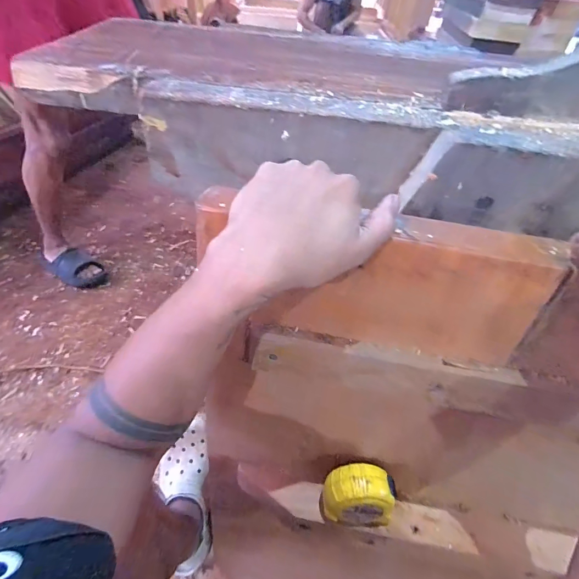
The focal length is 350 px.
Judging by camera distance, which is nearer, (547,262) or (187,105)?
(547,262)

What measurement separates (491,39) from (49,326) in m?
2.118

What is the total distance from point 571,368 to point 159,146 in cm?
46.5

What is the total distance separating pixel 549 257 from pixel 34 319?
1279 mm

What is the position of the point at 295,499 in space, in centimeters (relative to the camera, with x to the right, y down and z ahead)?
(0.8, 25.0, 42.1)

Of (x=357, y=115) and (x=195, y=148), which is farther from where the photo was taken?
(x=195, y=148)

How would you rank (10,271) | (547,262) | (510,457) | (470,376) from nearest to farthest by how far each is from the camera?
(547,262) < (470,376) < (510,457) < (10,271)

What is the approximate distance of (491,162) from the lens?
346 millimetres

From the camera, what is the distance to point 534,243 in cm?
26.6

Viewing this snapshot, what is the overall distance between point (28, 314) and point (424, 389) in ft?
3.975

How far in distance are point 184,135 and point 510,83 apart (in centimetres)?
35.7

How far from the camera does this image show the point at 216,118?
391 millimetres

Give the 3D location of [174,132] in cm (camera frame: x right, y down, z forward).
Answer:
(-13.1, -18.0, 40.4)

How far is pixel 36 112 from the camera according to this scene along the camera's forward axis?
0.834m

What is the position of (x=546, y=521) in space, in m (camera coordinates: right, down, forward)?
(0.308, 0.277, 0.422)

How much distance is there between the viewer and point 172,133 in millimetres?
405

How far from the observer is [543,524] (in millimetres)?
425

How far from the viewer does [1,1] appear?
0.707 metres

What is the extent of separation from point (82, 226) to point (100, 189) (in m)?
0.268

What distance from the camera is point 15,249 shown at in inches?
51.10

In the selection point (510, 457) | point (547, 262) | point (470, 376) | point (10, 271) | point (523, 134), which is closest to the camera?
point (547, 262)

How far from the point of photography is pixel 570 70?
35.6 cm

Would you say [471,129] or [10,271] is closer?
[471,129]
